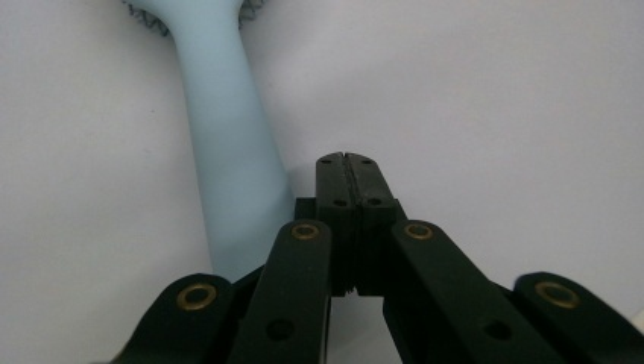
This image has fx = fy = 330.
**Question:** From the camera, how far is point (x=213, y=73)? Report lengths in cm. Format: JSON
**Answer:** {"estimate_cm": 9.5}

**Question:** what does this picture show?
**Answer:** it's a close-up of a black robot gripper beside a light blue handled tool on a pale surface.

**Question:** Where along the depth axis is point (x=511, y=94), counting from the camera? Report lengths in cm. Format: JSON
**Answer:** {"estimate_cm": 13.8}

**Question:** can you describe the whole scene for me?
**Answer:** a black gripper with its jaws closed reaches in from the bottom of the view. next to it, a light blue handle lies on a plain pale surface, with some dark wiry mesh or bristles peeking out at its top end. the rest of the surface looks mostly empty.

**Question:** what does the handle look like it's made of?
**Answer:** smooth plastic

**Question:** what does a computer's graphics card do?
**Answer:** it handles the work of drawing images and video for the screen.

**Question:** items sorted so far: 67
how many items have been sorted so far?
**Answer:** 67 items

